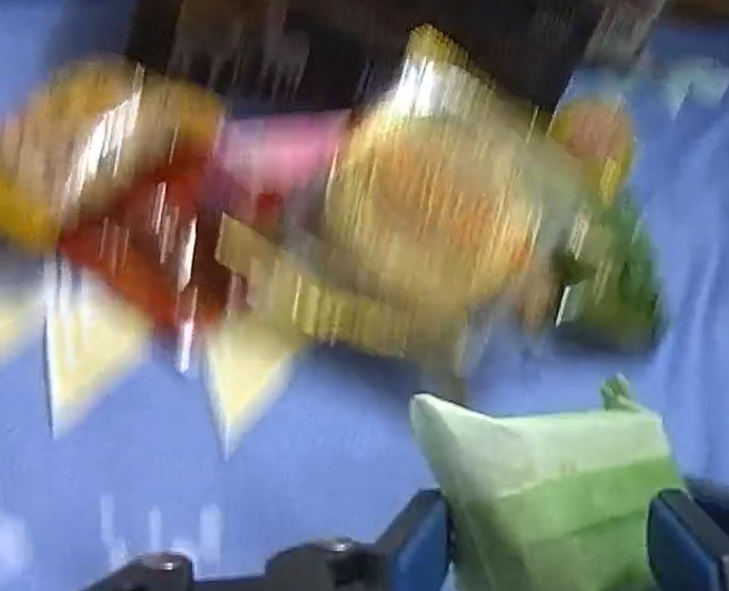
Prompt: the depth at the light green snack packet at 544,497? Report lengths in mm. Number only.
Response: 139

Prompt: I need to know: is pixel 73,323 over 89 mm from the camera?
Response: Yes.

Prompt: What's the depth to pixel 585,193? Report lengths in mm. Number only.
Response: 267

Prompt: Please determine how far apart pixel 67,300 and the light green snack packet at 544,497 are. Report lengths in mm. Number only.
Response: 149

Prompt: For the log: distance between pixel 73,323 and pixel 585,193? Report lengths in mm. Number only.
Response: 175

